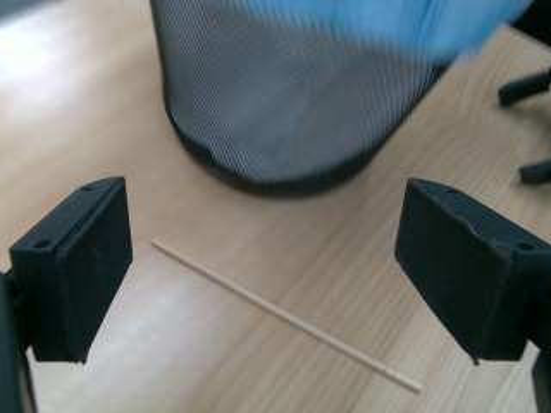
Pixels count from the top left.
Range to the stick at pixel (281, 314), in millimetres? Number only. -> 253
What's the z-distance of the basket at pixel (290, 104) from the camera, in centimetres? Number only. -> 20.8
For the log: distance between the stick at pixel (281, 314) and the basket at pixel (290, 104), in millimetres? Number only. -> 137
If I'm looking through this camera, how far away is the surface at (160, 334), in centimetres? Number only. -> 23.3
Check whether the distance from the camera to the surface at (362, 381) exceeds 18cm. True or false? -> True.
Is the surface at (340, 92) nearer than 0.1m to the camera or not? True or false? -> False.
